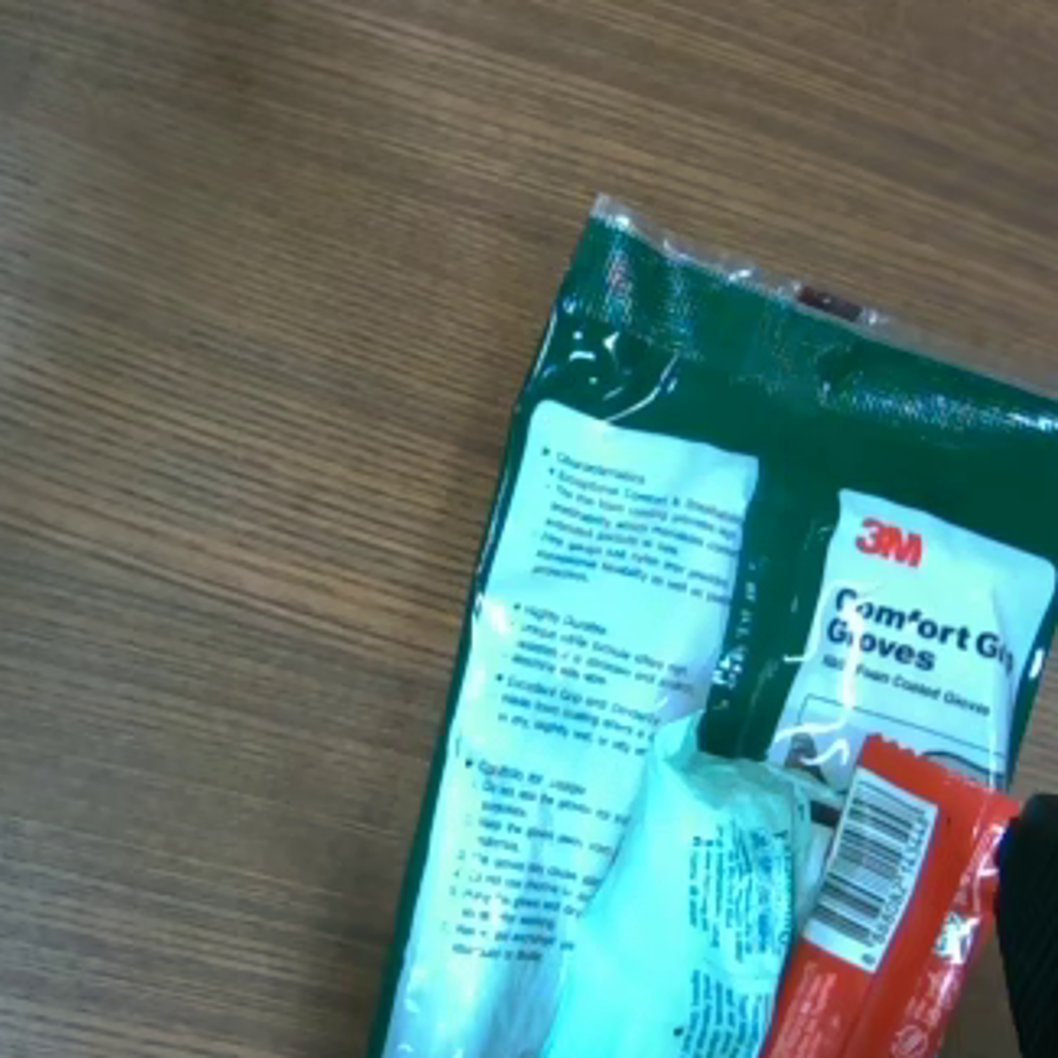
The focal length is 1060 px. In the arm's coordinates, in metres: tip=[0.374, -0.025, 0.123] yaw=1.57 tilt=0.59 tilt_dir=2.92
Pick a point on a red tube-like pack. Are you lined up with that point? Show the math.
Red tube-like pack: pixel (906, 906)
Going straight down, the gripper lands at: (352, 720)
Gap right in the image ≈ 0.096 m
Gap up in the image ≈ -0.028 m
Image right, in the arm's axes = (cos(yaw), sin(yaw)) = (cos(1.57), sin(1.57)) = (0.001, 1.000)
Image up, in the arm's axes = (-sin(yaw), cos(yaw)) = (-1.000, 0.001)
Move = gap right × image right + gap up × image up = 0.096 × (0.001, 1.000) + (-0.028) × (-1.000, 0.001) = (0.028, 0.096) m
New position = tip + move = (0.374, -0.025) + (0.028, 0.096) = (0.402, 0.071) m
Length of the move = √(0.028² + 0.096²) = 0.100 m
Lined up (within 0.02 m)? 0.100 ≥ 0.02, so no
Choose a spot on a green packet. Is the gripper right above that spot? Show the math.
Green packet: pixel (782, 542)
Going straight down, the gripper lands at: (352, 720)
Gap right in the image ≈ 0.092 m
Gap up in the image ≈ 0.039 m
Image right, in the arm's axes = (cos(yaw), sin(yaw)) = (cos(1.57), sin(1.57)) = (0.001, 1.000)
Image up, in the arm's axes = (-sin(yaw), cos(yaw)) = (-1.000, 0.001)
Move = gap right × image right + gap up × image up = 0.092 × (0.001, 1.000) + 0.039 × (-1.000, 0.001) = (-0.039, 0.092) m
New position = tip + move = (0.374, -0.025) + (-0.039, 0.092) = (0.335, 0.067) m
Length of the move = √((-0.039)² + 0.092²) = 0.100 m
Lined up (within 0.02 m)? 0.100 ≥ 0.02, so no
